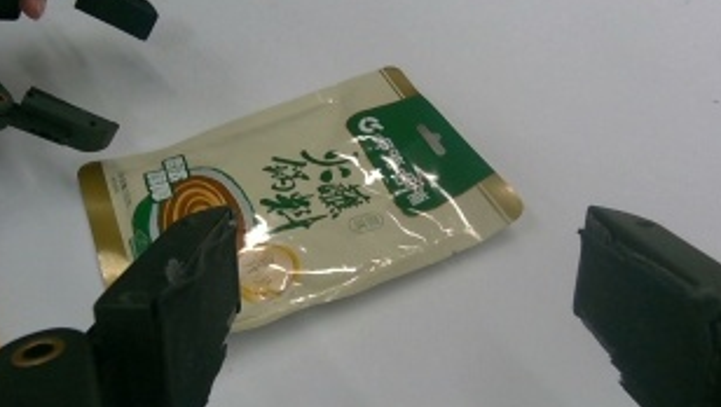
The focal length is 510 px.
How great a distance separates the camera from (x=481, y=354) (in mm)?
210

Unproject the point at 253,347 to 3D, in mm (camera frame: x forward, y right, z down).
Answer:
(212, -44, 60)

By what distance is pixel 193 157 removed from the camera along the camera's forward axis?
0.263m

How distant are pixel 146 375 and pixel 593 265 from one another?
7.4 centimetres

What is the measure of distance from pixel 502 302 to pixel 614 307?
0.143m

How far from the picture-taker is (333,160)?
25.9 cm

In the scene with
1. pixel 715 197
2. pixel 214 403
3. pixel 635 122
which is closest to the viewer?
pixel 214 403

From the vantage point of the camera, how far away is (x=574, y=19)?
0.338 m

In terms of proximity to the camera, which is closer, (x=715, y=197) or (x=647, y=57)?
(x=715, y=197)

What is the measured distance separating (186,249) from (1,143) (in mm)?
259

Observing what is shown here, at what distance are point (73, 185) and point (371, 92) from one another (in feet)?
0.542

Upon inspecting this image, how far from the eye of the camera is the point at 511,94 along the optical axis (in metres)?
0.297

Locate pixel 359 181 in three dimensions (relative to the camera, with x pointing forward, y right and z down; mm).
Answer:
(251, 0, -11)

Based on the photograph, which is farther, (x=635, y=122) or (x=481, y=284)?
(x=635, y=122)

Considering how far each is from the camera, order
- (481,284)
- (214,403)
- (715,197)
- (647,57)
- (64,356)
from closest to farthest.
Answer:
(64,356), (214,403), (481,284), (715,197), (647,57)

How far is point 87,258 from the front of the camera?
0.776 ft

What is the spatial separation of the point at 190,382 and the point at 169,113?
243mm

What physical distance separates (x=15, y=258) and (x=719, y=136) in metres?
0.368

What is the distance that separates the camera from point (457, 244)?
9.01 inches

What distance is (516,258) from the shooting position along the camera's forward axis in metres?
0.236

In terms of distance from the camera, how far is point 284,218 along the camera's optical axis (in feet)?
0.762

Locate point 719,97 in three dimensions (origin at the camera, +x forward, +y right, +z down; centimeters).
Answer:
(29.6, 21.1, -6.3)

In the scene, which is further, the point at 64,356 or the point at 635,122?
the point at 635,122
